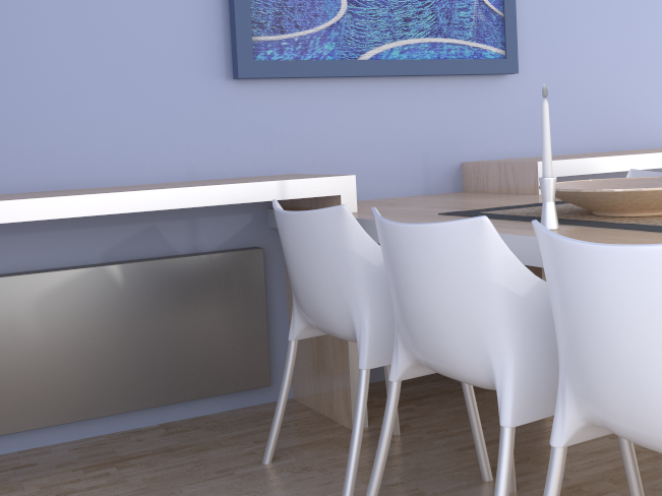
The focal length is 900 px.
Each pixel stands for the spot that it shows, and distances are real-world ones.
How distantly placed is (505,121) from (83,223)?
5.94 feet

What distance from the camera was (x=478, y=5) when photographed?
11.8ft

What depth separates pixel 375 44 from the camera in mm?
3389

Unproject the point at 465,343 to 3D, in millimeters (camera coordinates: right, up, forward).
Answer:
(280, -197, 1905)

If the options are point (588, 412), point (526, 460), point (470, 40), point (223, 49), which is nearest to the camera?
point (588, 412)

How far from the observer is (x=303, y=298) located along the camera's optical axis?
2534mm

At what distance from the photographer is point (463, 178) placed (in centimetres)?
371

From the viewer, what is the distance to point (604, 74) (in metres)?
4.03

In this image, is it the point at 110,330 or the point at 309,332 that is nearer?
the point at 309,332

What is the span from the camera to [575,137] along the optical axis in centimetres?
398

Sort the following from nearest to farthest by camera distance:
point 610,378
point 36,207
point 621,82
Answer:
point 610,378 < point 36,207 < point 621,82

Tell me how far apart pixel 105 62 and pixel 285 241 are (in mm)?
987

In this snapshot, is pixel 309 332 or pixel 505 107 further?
pixel 505 107

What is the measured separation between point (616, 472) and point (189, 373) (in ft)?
4.64

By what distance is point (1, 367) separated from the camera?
284 cm

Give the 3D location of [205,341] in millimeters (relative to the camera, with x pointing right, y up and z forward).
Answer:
(-435, -322, 3153)

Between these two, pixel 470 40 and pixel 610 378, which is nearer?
pixel 610 378

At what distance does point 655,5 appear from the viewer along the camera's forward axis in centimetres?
415

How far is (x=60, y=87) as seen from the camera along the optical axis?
2.92 metres

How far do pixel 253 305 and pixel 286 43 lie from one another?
0.95 metres

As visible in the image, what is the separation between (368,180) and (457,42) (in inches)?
26.1

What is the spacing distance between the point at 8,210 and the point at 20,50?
0.69 meters

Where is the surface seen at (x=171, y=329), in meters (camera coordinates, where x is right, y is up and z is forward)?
(-0.55, -0.28, 3.09)
